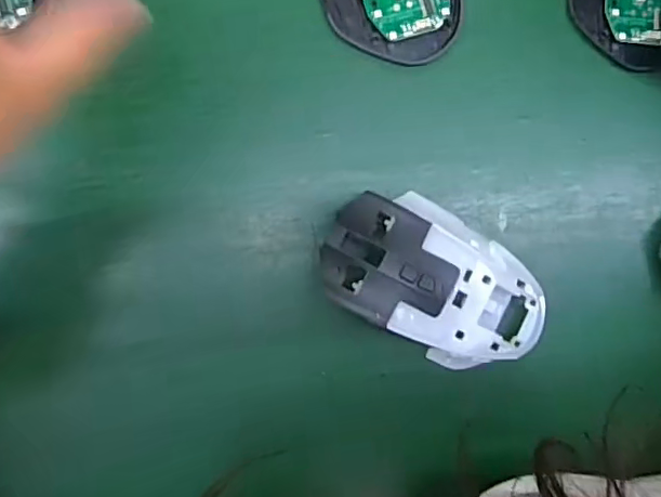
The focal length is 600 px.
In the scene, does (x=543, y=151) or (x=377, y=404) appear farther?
(x=377, y=404)

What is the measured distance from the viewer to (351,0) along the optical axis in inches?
11.75

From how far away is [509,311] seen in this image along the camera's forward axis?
0.966 feet

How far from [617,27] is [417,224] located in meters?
0.16

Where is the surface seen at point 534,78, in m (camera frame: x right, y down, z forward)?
(0.109, -0.090, 0.305)

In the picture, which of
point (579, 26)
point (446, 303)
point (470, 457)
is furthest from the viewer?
point (470, 457)

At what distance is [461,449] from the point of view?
33.4cm

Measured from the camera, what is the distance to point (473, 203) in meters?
0.31

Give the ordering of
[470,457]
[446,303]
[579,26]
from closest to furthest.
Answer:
[446,303]
[579,26]
[470,457]

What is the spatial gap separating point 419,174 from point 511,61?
0.08 meters

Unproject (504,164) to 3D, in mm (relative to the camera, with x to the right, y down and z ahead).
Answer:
(92, -44, 308)

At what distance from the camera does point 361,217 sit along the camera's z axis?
291 millimetres

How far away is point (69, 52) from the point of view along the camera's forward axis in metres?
0.20

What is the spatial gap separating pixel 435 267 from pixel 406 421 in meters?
0.11

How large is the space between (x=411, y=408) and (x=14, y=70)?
250 mm

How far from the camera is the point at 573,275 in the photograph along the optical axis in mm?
314

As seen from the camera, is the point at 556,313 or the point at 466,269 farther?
the point at 556,313

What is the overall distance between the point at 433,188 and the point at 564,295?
0.09 m

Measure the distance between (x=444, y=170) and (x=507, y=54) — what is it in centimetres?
7.2

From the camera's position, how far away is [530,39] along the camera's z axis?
0.991 feet

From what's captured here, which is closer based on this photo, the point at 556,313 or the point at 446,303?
the point at 446,303

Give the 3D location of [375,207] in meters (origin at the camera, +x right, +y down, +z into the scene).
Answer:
(0.023, -0.020, 0.292)

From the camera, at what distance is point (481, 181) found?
1.005 ft
